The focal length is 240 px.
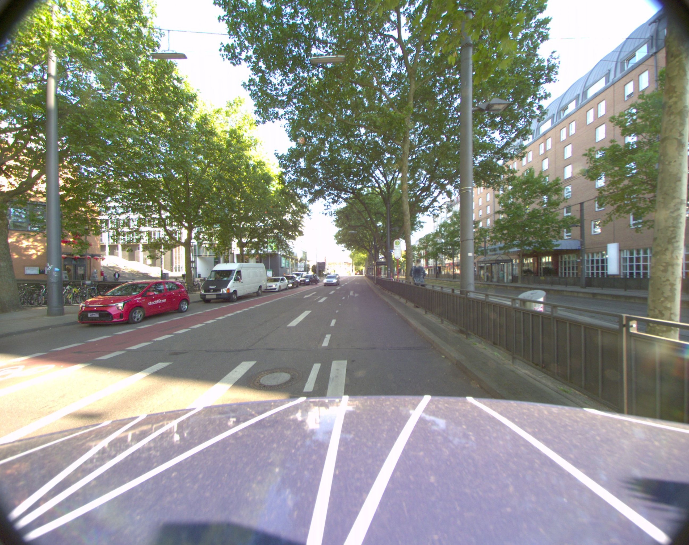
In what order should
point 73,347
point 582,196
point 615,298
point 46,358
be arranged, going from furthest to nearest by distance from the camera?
1. point 582,196
2. point 615,298
3. point 73,347
4. point 46,358

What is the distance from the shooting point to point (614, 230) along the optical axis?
27.3 meters

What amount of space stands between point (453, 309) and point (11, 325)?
14.0 meters

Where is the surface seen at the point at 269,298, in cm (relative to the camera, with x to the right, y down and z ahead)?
(-544, 168, 1723)

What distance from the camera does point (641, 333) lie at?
6571 millimetres

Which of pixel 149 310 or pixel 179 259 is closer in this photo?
pixel 149 310

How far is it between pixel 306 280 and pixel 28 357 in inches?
1185

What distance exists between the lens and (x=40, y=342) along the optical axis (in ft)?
22.2

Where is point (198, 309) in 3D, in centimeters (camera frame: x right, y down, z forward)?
(-776, 178, 1278)

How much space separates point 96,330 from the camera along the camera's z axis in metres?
8.14

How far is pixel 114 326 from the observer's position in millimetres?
7759

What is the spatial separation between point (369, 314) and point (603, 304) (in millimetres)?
11849

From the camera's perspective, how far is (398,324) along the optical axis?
760 cm

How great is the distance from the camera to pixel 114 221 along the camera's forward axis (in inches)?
753

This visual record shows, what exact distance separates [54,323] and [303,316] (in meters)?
8.82

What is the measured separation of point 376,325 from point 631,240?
34.7m

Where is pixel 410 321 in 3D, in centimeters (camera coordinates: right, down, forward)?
(203, 143, 759)

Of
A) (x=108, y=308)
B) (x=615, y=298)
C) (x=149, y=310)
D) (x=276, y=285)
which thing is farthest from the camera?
(x=276, y=285)

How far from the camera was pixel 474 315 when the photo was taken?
4512mm

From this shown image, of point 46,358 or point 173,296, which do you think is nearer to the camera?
point 46,358

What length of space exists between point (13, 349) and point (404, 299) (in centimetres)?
1196

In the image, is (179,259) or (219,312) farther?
(179,259)

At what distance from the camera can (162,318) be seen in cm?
1010
